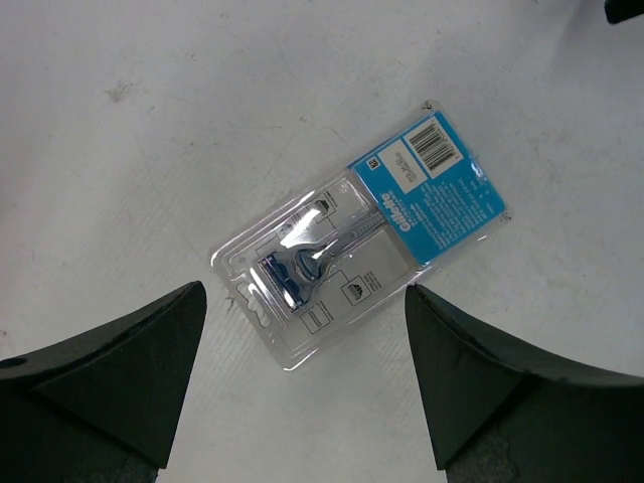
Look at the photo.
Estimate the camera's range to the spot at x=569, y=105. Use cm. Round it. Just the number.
28
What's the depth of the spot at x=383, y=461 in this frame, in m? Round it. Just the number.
0.28
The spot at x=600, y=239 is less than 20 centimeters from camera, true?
no
